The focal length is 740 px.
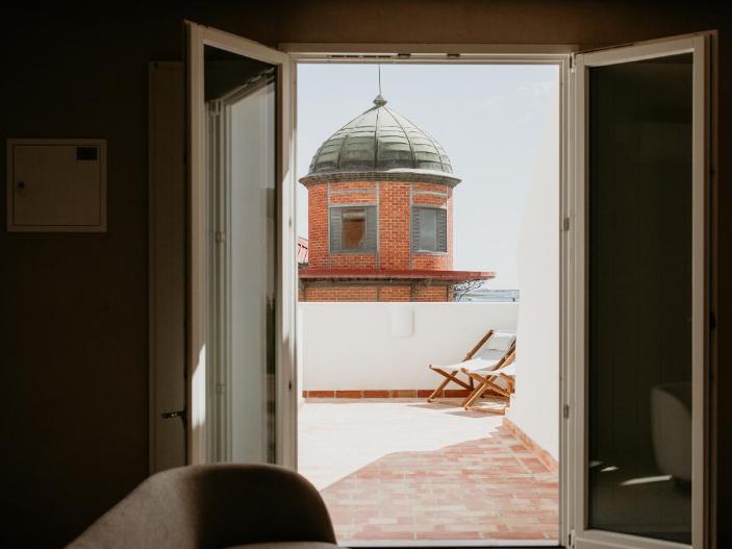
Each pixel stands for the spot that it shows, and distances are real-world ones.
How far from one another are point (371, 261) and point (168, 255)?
1361 centimetres

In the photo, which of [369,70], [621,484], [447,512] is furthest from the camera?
[369,70]

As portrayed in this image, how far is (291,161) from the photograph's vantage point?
11.1ft

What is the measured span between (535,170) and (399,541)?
11.0 ft

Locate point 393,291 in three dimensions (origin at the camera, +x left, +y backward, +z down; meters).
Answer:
(-0.63, -17.03, 0.39)

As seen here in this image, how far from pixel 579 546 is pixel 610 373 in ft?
2.66

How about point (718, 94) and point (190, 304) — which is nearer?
point (190, 304)

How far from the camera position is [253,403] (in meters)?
3.26

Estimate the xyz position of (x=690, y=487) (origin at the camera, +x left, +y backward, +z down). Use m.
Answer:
(-1.40, -3.09, 0.92)

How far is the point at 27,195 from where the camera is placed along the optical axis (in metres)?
3.52

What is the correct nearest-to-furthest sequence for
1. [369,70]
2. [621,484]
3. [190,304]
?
[190,304] < [621,484] < [369,70]

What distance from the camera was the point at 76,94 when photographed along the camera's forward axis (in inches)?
140

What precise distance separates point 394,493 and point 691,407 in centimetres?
202

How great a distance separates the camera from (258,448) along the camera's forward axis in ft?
10.7

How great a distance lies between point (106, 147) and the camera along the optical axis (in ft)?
11.6

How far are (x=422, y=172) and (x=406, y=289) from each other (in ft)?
8.92

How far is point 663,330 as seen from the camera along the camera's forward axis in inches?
127

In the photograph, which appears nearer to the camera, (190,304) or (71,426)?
(190,304)

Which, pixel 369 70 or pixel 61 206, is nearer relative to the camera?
pixel 61 206

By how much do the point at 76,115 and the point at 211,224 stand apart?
1018mm

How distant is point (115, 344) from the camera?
3.50 metres

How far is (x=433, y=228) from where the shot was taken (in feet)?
57.3

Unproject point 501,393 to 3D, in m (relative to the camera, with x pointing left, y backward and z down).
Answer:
(-1.47, -7.90, 1.29)
